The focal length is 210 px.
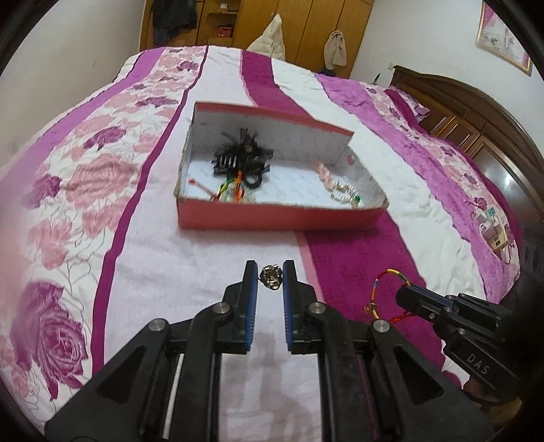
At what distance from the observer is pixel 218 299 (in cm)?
17.0

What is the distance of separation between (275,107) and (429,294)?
59.7 centimetres

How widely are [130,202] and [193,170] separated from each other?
102mm

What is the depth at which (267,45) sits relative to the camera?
1776 millimetres

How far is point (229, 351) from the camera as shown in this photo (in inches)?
2.59

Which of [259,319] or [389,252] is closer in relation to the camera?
[259,319]

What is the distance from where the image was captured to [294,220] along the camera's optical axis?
0.758 feet

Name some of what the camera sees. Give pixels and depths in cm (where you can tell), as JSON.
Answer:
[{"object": "bracelet", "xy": [386, 284]}, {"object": "black feathered hair clip", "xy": [243, 158], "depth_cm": 27.3}, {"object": "small gold-coloured metal trinket", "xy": [270, 278], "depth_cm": 11.8}, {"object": "open red box", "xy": [279, 219], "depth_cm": 22.5}, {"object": "dark headboard", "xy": [476, 119]}]

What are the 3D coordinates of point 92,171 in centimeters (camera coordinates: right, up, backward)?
(-26.8, 6.9, -23.0)

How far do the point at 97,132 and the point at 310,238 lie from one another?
0.448 m

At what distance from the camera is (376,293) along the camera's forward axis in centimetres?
21.0

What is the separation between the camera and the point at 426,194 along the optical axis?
42.9 cm

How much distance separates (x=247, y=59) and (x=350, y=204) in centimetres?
108.7

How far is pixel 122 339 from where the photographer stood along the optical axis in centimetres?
11.9

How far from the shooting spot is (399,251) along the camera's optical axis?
266 mm

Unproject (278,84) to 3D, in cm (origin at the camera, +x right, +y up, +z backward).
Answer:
(5.0, 65.6, -89.3)

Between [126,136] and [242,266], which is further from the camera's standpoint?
[126,136]

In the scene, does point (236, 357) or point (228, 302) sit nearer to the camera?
point (228, 302)
